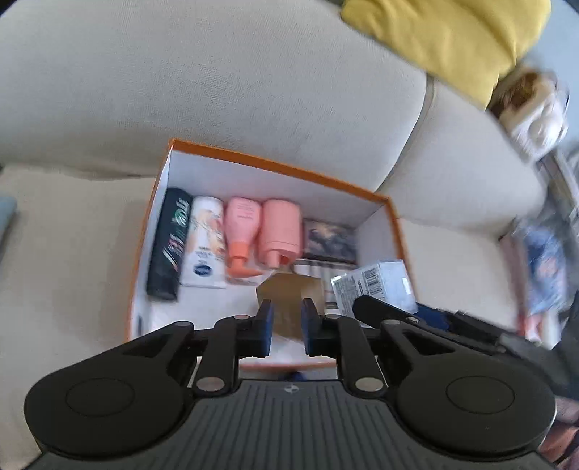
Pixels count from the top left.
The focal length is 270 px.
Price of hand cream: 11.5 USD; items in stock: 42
Input: When you look at this photo, can you tell me which of the two, the point at [329, 241] or the dark tube at [169, 248], is positioned farther away from the camera that took it?
Output: point at [329, 241]
Input: What is the distance between the camera and the open orange box at [396, 224], in meters? Number only.
Output: 0.328
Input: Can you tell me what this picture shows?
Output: A black gripper reaches over an open box of small bottles, tubes and packets resting on a pale sofa.
Input: What depth would a depth sensor at the camera report for the point at [281, 231], in meters? Number only.
Output: 0.319
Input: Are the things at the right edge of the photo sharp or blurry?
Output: Quite blurry
Input: Estimate depth: the beige sofa at [224, 83]. [meters] Number only.
Output: 0.276
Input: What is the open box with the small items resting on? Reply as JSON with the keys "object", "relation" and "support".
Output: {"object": "open box", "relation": "on", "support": "pale sofa"}
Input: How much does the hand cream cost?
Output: The hand cream costs 11.5 USD.
